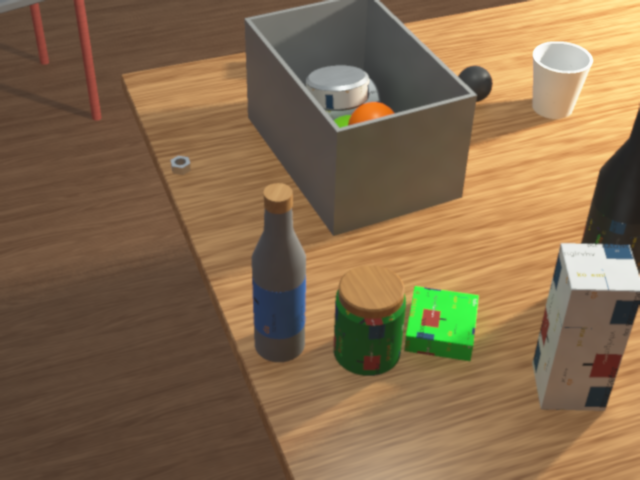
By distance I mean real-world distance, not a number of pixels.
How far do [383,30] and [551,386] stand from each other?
2.032 ft

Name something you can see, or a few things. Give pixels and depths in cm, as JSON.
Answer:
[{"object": "jar", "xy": [369, 320], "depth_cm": 110.6}, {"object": "box", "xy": [441, 323], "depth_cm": 119.6}]

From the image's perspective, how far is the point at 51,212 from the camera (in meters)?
2.752

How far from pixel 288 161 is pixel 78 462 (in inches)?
40.57

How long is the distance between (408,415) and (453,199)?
38.8 centimetres

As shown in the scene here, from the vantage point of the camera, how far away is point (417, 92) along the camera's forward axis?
1.440 m

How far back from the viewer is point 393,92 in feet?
4.956

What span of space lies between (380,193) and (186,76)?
464 millimetres

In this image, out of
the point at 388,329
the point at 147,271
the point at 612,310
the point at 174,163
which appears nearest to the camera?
the point at 612,310

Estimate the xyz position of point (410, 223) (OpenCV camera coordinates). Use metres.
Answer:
(0.122, -0.022, 1.373)

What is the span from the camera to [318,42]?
4.967 feet

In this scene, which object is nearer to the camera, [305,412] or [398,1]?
[305,412]

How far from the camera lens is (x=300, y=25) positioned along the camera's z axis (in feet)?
4.857

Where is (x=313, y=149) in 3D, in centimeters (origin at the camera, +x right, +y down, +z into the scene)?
(-0.9, -11.9, 132.9)

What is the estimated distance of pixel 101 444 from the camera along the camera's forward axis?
85.88 inches

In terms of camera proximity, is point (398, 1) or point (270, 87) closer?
point (270, 87)

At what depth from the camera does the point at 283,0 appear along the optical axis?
11.987 ft

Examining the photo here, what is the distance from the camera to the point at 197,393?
7.518 feet
